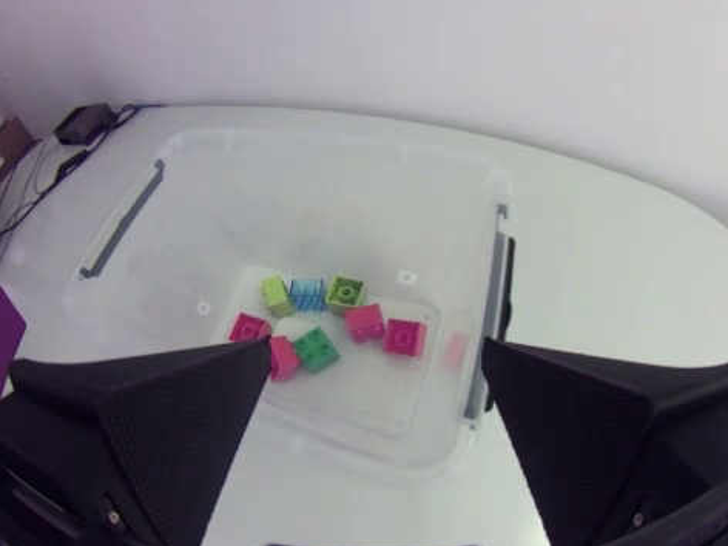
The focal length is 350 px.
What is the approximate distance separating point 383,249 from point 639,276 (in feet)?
1.03

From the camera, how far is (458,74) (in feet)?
1.33

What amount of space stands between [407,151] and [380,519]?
293 millimetres

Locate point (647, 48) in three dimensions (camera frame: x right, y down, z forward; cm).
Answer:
(32.4, -25.6, 23.9)

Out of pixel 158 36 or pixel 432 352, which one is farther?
pixel 158 36

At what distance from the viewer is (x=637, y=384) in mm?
44

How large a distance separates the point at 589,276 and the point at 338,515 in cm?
35.6

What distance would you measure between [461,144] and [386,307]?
0.27 meters

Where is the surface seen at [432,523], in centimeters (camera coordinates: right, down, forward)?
(5.5, 21.7, 24.1)

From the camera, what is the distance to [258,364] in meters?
0.10

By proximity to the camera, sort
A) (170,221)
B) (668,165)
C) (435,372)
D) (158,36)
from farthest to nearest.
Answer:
(158,36) > (668,165) > (435,372) > (170,221)

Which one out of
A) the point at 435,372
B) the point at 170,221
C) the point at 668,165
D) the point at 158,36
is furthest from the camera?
the point at 158,36

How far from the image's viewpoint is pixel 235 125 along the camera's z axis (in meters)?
0.56

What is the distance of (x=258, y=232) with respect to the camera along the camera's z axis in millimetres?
341

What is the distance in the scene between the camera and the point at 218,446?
0.07 metres

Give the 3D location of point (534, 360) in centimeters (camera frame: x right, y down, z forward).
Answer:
(4.0, 2.1, 7.5)

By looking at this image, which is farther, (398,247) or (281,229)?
(281,229)

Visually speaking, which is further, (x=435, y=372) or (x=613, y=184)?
(x=613, y=184)

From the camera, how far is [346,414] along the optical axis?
0.991 feet

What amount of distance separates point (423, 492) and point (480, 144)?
1.453 feet

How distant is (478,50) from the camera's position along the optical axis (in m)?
0.36

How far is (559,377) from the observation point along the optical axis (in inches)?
2.52

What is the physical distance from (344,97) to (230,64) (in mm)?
227
